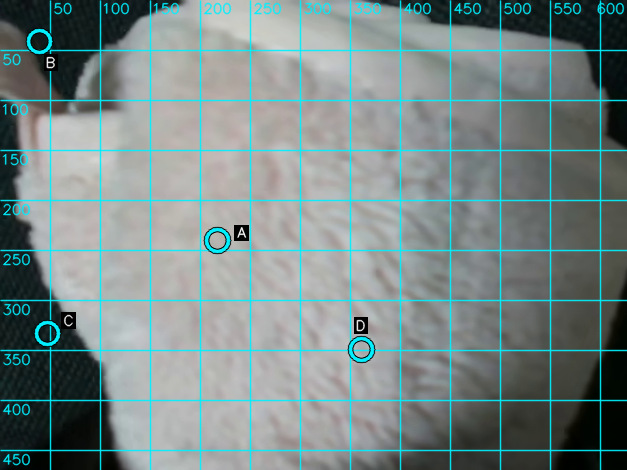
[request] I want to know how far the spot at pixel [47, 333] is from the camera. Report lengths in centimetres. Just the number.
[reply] 14.0
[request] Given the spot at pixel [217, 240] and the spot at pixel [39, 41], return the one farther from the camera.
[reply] spot at pixel [39, 41]
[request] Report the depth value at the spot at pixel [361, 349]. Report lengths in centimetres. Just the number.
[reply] 6.0
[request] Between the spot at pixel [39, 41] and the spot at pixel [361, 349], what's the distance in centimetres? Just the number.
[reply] 10.1
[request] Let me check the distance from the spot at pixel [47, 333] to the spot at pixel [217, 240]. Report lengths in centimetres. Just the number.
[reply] 9.4
